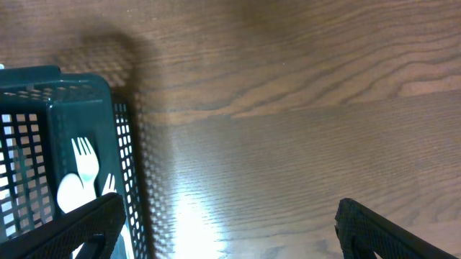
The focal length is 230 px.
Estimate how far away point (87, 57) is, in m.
0.287
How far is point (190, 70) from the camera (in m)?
0.294
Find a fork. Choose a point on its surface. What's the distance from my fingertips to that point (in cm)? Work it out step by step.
Where the fingertips would meet: at (227, 214), depth ≈ 9.5 cm
Fork: at (85, 155), depth ≈ 28.4 cm
Forward = object depth - fingertip depth = 28.4 - 9.5 = 18.9 cm
Right of the fingertips ≈ -17.5 cm
Down from the fingertips ≈ -0.1 cm
Total distance = sqrt(forward^2 + right^2 + down^2) = sqrt(18.9^2 + (-17.5)^2 + (-0.1)^2) = 25.8 cm
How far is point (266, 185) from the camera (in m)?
0.307
